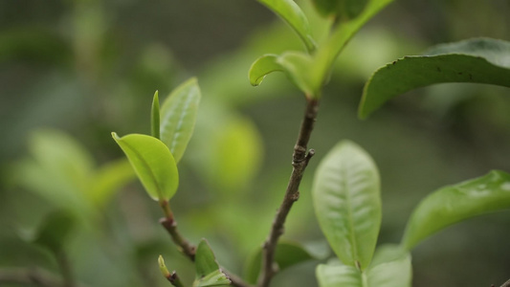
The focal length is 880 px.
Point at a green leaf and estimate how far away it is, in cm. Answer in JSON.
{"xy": [348, 203], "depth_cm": 31.8}
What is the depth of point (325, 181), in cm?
33.4
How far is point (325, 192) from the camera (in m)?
0.327
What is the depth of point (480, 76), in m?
0.286
